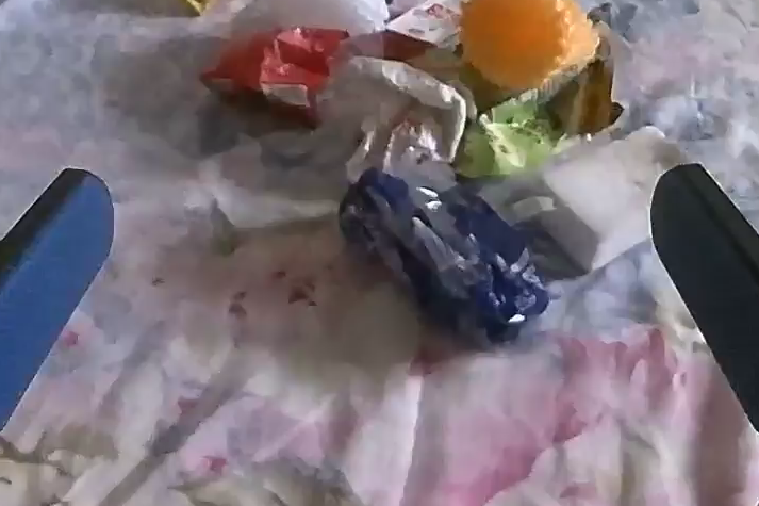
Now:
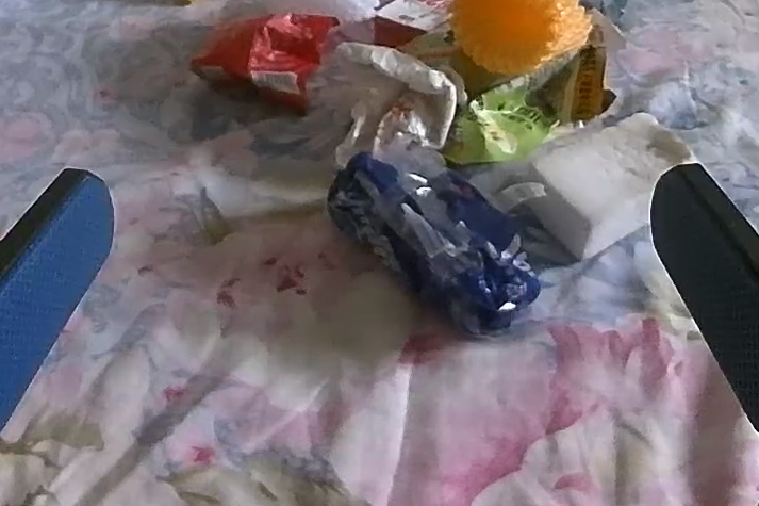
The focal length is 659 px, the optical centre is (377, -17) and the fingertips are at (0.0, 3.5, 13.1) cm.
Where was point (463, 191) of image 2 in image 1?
[473, 205]
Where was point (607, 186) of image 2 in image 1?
[614, 199]
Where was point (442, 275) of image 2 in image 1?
[452, 288]
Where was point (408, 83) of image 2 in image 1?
[418, 97]
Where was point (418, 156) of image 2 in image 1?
[429, 169]
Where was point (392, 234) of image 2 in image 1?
[402, 248]
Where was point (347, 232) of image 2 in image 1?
[357, 245]
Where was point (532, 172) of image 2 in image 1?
[541, 185]
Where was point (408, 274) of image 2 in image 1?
[417, 287]
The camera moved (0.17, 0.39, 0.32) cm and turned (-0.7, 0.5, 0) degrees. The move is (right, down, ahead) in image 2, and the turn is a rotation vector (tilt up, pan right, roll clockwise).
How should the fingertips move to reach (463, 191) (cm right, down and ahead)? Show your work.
In image 1: (473, 205)
Lens distortion: small
With the camera's turn undone = (473, 205) rotated by (0.7, -0.5, 0) degrees = (467, 196)
Shift in y = 196 − 191 = 5 px, too small to triangulate
Estimated depth ≈ 26.9 cm
Right of the camera ≈ 3.7 cm
Down from the camera ≈ 8.8 cm
From the fingertips = (right, down, depth) − fingertips = (3.7, 8.8, 26.9) − (0.0, 3.5, 13.1) = (3.7, 5.3, 13.8) cm
Would closing now pinch that exact spot? no
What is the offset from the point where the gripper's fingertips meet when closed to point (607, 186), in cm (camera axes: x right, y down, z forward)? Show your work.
In image 1: (614, 199)
Lens distortion: too large to triangulate
Estimated depth ≈ 28.1 cm
Right of the camera ≈ 10.6 cm
Down from the camera ≈ 9.4 cm
From the fingertips = (right, down, depth) − fingertips = (10.6, 9.4, 28.1) − (0.0, 3.5, 13.1) = (10.6, 5.9, 15.0) cm
Would closing now pinch that exact spot? no
